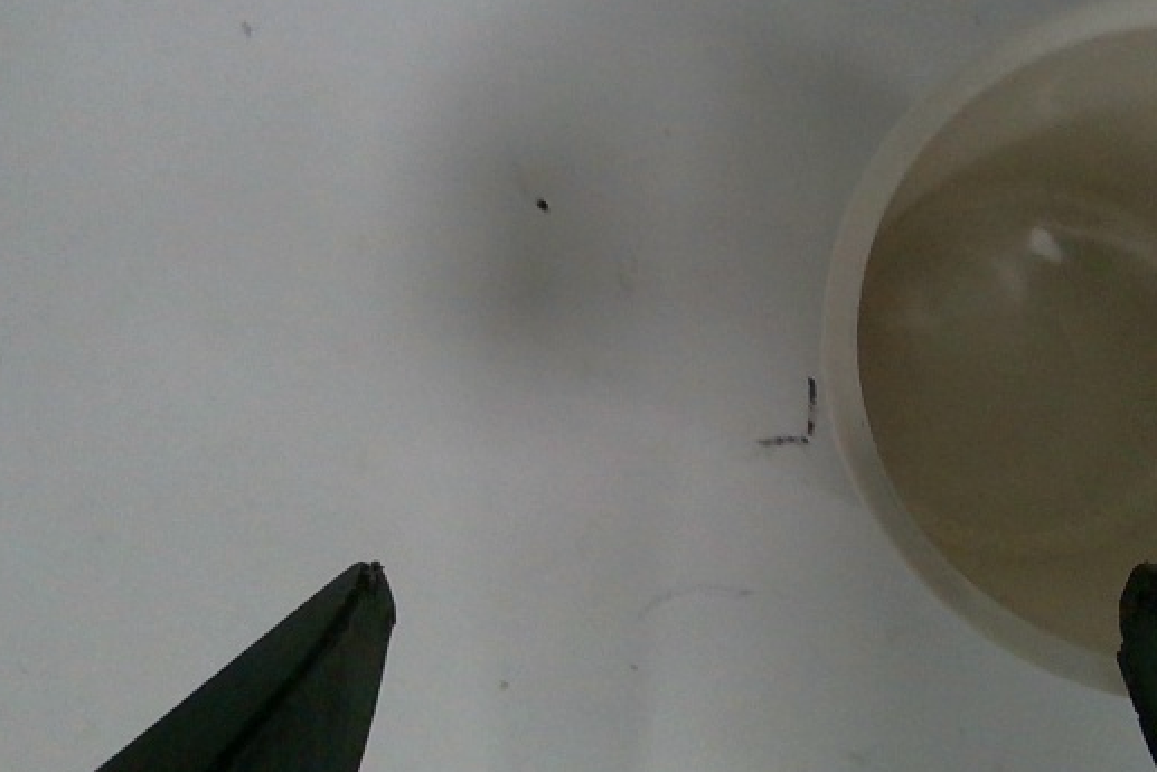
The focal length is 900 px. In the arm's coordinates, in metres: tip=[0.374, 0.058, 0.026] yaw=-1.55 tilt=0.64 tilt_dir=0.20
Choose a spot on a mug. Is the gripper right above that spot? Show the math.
Mug: pixel (1102, 336)
Going straight down, the gripper lands at: (745, 524)
Offset right in the image ≈ 0.075 m
Offset up in the image ≈ 0.041 m
Image right, in the arm's axes = (cos(yaw), sin(yaw)) = (cos(-1.55), sin(-1.55)) = (0.021, -1.000)
Image up, in the arm's axes = (-sin(yaw), cos(yaw)) = (1.000, 0.021)
Move = offset right × image right + offset up × image up = 0.075 × (0.021, -1.000) + 0.041 × (1.000, 0.021) = (0.043, -0.074) m
Goal = tip + move = (0.374, 0.058) + (0.043, -0.074) = (0.417, -0.016) m
Length of the move = √(0.043² + (-0.074)²) = 0.086 m
Lined up (within 0.02 m)? 0.086 ≥ 0.02, so no
